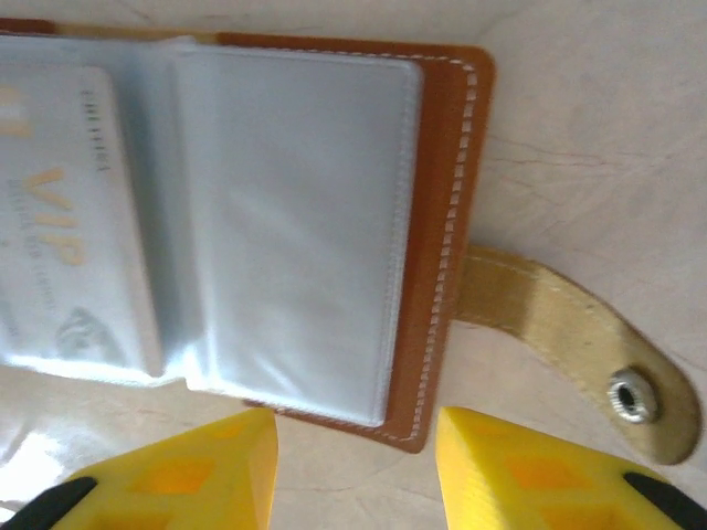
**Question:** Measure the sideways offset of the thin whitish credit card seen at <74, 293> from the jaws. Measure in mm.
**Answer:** left by 79

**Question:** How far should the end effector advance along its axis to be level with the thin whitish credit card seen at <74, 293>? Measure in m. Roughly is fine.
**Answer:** 0.04

